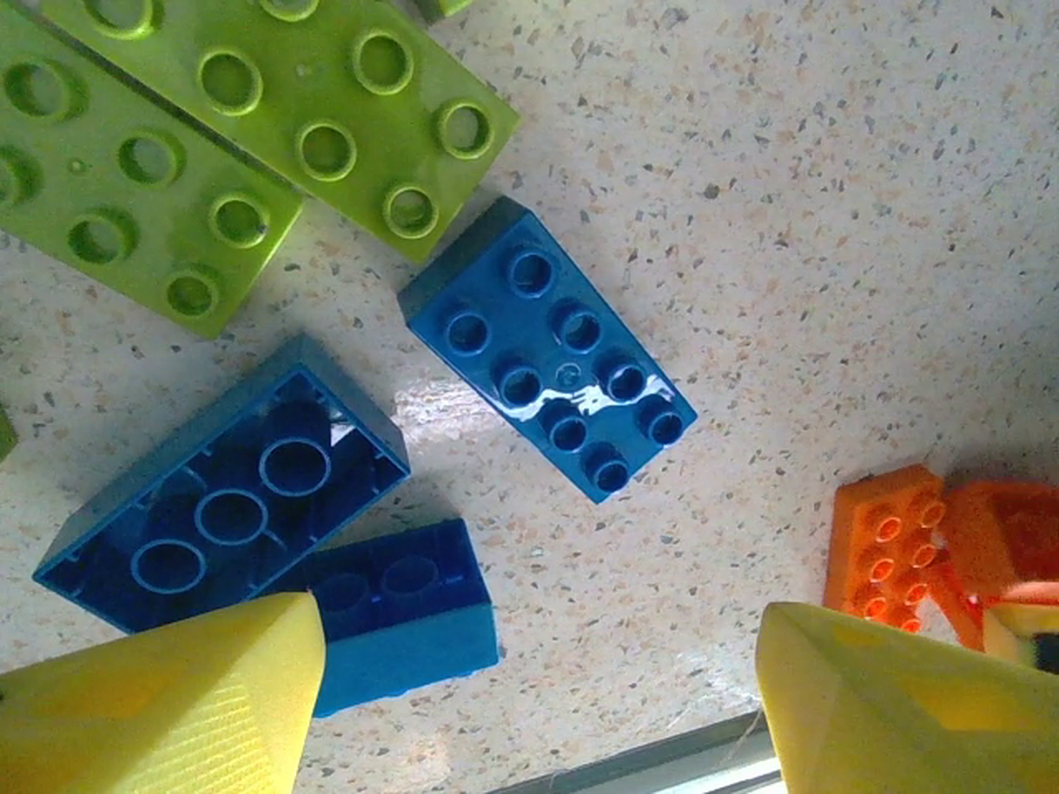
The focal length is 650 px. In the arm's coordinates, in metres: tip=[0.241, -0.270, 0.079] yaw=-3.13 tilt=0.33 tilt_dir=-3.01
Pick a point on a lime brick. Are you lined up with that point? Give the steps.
Lime brick: pixel (116, 189)
Going straight down, the gripper lands at: (447, 426)
Gap right in the picture ≈ -0.053 m
Gap up in the picture ≈ 0.058 m
Picture right, in the arm's axes = (cos(yaw), sin(yaw)) = (cos(-3.13), sin(-3.13)) = (-1.000, -0.012)
Picture up, in the arm's axes = (-sin(yaw), cos(yaw)) = (0.012, -1.000)
Move = gap right · picture right + gap up · picture up = -0.053 · (-1.000, -0.012) + 0.058 · (0.012, -1.000) = (0.054, -0.057) m
Target = tip + move = (0.241, -0.270) + (0.054, -0.057) = (0.295, -0.327) m
Distance to move = √(0.054² + (-0.057)²) = 0.079 m
Lined up (within 0.02 m)? 0.079 ≥ 0.02, so no
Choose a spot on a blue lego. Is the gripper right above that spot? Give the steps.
Blue lego: pixel (189, 536)
Going straight down, the gripper lands at: (447, 426)
Gap right in the picture ≈ -0.054 m
Gap up in the picture ≈ -0.005 m
Picture right, in the arm's axes = (cos(yaw), sin(yaw)) = (cos(-3.13), sin(-3.13)) = (-1.000, -0.012)
Picture up, in the arm's axes = (-sin(yaw), cos(yaw)) = (0.012, -1.000)
Move = gap right · picture right + gap up · picture up = -0.054 · (-1.000, -0.012) + (-0.005) · (0.012, -1.000) = (0.054, 0.006) m
Target = tip + move = (0.241, -0.270) + (0.054, 0.006) = (0.295, -0.264) m
Distance to move = √(0.054² + 0.006²) = 0.054 m
Lined up (within 0.02 m)? 0.054 ≥ 0.02, so no
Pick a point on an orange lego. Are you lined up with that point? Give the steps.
Orange lego: pixel (887, 513)
Going straight down, the gripper lands at: (447, 426)
Gap right in the picture ≈ 0.129 m
Gap up in the picture ≈ -0.046 m
Picture right, in the arm's axes = (cos(yaw), sin(yaw)) = (cos(-3.13), sin(-3.13)) = (-1.000, -0.012)
Picture up, in the arm's axes = (-sin(yaw), cos(yaw)) = (0.012, -1.000)
Move = gap right · picture right + gap up · picture up = 0.129 · (-1.000, -0.012) + (-0.046) · (0.012, -1.000) = (-0.130, 0.044) m
Target = tip + move = (0.241, -0.270) + (-0.130, 0.044) = (0.111, -0.226) m
Distance to move = √((-0.130)² + 0.044²) = 0.137 m
Lined up (within 0.02 m)? 0.137 ≥ 0.02, so no
